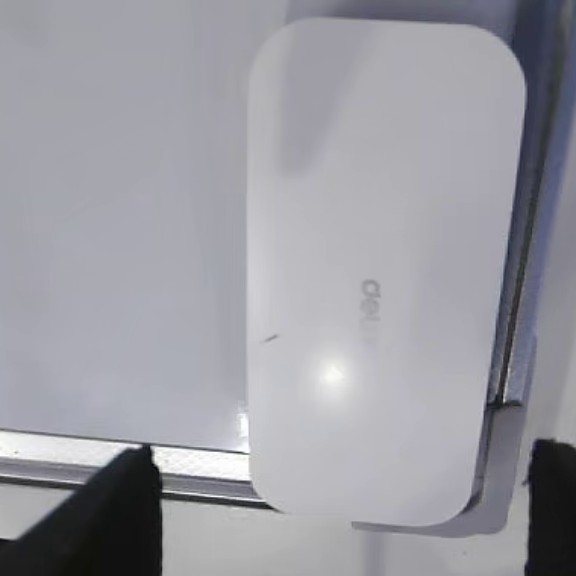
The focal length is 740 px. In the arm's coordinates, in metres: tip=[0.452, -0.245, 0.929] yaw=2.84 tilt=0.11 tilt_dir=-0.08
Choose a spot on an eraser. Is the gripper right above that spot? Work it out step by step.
Eraser: pixel (379, 258)
Where the gripper would land: (366, 315)
Offset right in the image ≈ 0.003 m
Offset up in the image ≈ 0.014 m
Image right, in the arm's axes = (cos(yaw), sin(yaw)) = (cos(2.84), sin(2.84)) = (-0.955, 0.297)
Image up, in the arm's axes = (-sin(yaw), cos(yaw)) = (-0.297, -0.955)
Move = offset right * image right + offset up * image up = 0.003 * (-0.955, 0.297) + 0.014 * (-0.297, -0.955) = (-0.007, -0.012) m
Goal = tip + move = (0.452, -0.245) + (-0.007, -0.012) = (0.445, -0.257) m
Length of the move = sqrt((-0.007)^2 + (-0.012)^2) = 0.014 m
Lined up (within 0.02 m)? 0.014 < 0.02, so yes
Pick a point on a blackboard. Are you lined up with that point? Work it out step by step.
Blackboard: pixel (56, 212)
Where the gripper would land: (366, 315)
Offset right in the image ≈ -0.093 m
Offset up in the image ≈ 0.013 m
Image right, in the arm's axes = (cos(yaw), sin(yaw)) = (cos(2.84), sin(2.84)) = (-0.955, 0.297)
Image up, in the arm's axes = (-sin(yaw), cos(yaw)) = (-0.297, -0.955)
Move = offset right * image right + offset up * image up = -0.093 * (-0.955, 0.297) + 0.013 * (-0.297, -0.955) = (0.085, -0.040) m
Goal = tip + move = (0.452, -0.245) + (0.085, -0.040) = (0.537, -0.285) m
Length of the move = sqrt(0.085^2 + (-0.040)^2) = 0.094 m
Lined up (within 0.02 m)? 0.094 >= 0.02, so no
